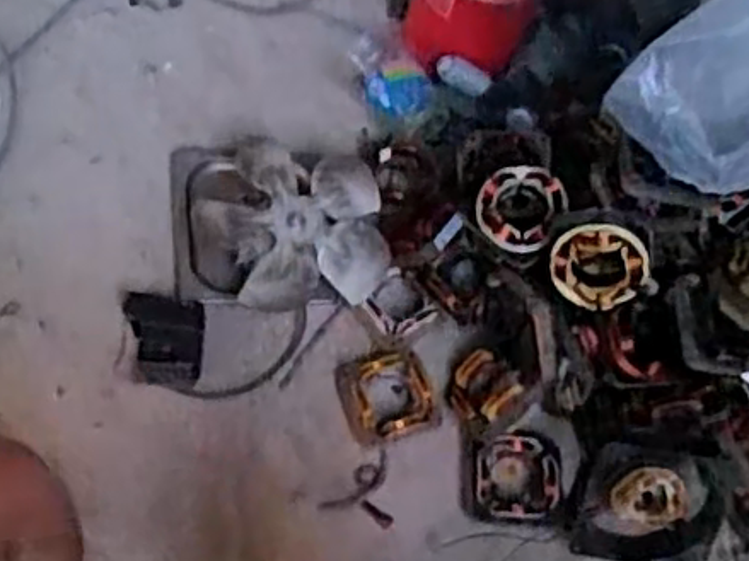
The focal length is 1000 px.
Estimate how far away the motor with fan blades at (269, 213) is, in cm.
98.3
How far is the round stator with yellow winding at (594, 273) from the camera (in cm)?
86.2
